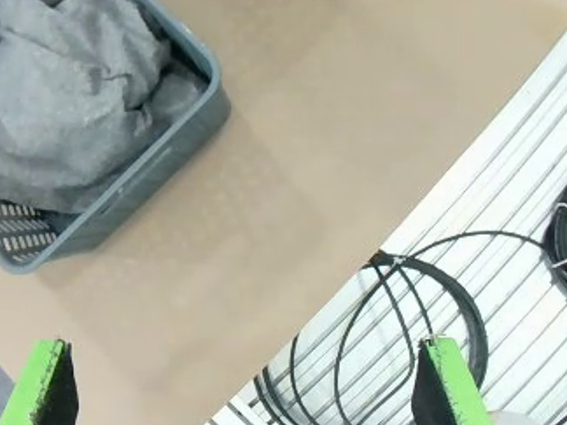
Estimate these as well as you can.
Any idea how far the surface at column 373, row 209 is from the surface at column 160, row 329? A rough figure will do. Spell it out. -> Twenty-two centimetres.
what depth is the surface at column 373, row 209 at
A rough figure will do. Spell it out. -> Fifty-five centimetres.
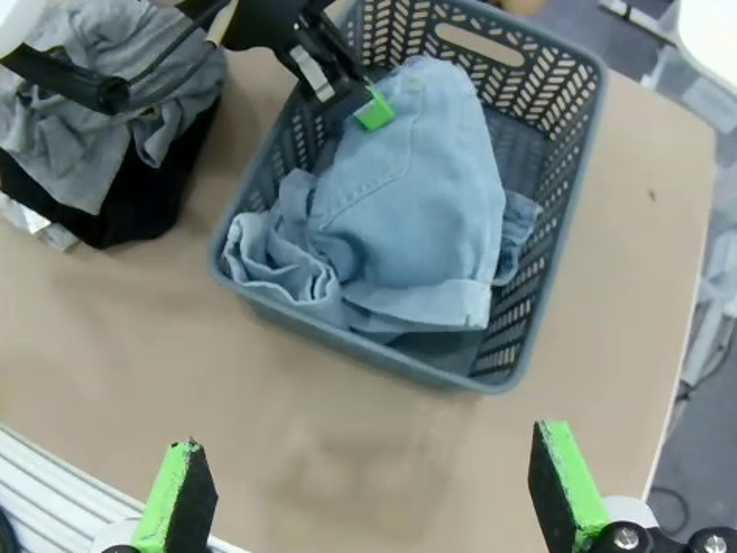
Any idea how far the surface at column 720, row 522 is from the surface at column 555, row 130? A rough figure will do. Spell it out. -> One hundred thirty-six centimetres.
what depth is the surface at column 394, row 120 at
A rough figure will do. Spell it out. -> Forty centimetres.
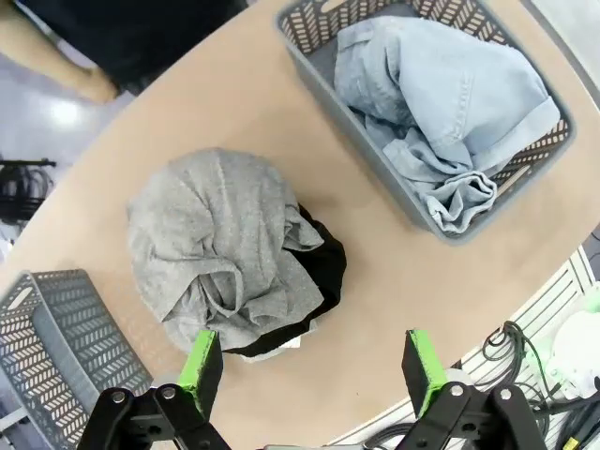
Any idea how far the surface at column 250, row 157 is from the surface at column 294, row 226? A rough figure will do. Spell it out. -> Nine centimetres.
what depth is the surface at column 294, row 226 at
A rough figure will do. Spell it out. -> Thirty-six centimetres.
